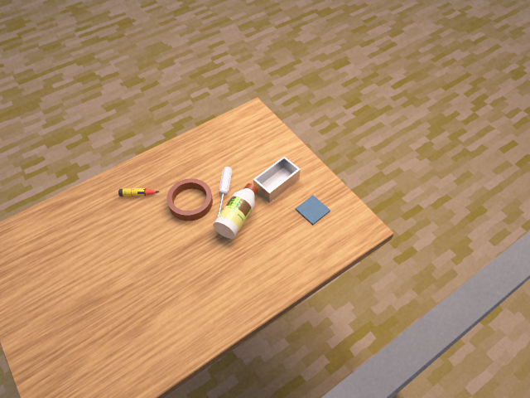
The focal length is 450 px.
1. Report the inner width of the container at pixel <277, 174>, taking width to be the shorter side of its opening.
4.4 cm
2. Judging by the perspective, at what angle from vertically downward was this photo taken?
35 deg
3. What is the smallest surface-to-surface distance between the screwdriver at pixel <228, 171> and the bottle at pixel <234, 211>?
0.6 cm
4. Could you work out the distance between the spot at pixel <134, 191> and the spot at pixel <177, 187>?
9.7 cm
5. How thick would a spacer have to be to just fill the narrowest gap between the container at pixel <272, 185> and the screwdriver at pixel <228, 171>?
5.5 cm
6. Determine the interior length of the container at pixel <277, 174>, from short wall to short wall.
8.9 cm
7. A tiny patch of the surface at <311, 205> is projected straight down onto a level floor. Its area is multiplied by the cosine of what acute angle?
0 deg
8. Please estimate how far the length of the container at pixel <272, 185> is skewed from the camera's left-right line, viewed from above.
43 deg
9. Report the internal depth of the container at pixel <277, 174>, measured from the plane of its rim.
3.4 cm
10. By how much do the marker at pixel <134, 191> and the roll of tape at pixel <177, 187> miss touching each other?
2.6 cm
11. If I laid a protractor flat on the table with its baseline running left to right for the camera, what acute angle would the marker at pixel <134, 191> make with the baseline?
1 deg
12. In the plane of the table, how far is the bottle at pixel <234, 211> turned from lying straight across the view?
62 deg
